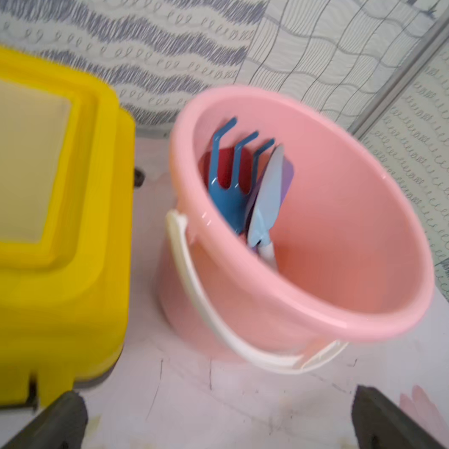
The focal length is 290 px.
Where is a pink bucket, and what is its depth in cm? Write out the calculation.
Position in the image: (367, 224)
Edges: (286, 373), (311, 109)
Size in the image = √((311 − 286)² + (373 − 109)²) = 265 px
Real size ≈ 22.3 cm
Depth = focal length × real size / size in the image = 290 × 22.3 / 265 = 24.4 cm
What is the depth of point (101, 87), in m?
0.17
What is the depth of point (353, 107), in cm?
65.2
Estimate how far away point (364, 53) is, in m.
0.53
